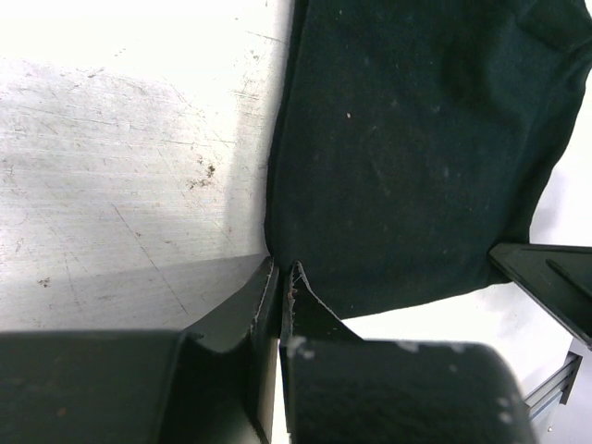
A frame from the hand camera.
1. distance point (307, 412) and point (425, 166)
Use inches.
Around 7.0 inches.
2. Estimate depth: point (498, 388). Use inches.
Depth: 1.2 inches.
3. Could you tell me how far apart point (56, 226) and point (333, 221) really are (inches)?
roughly 4.0 inches
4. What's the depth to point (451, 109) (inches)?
About 7.3 inches from the camera.
